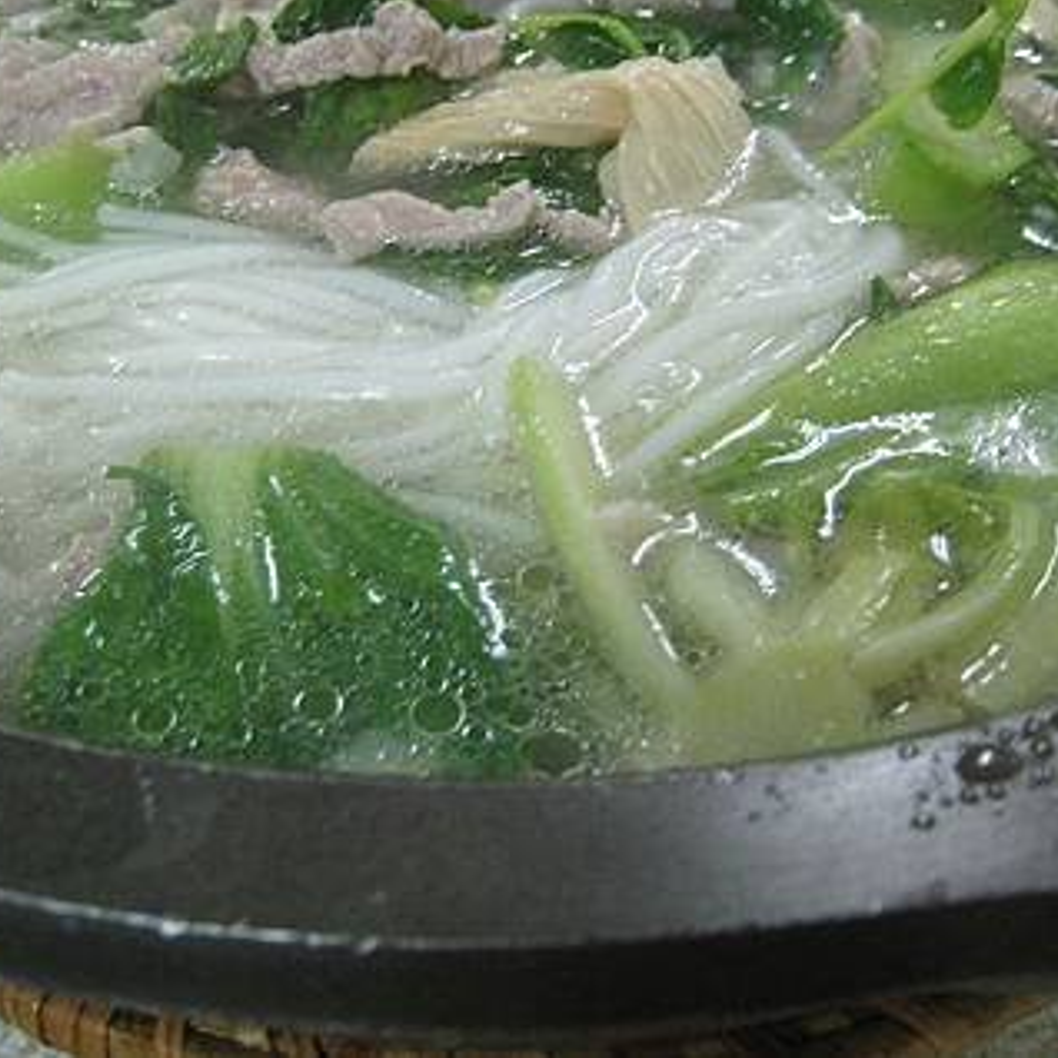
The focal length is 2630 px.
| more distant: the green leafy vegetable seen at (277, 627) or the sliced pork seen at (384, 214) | sliced pork |
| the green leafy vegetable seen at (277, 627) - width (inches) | 2.1 |
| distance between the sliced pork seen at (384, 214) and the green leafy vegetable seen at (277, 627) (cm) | 8.8 |
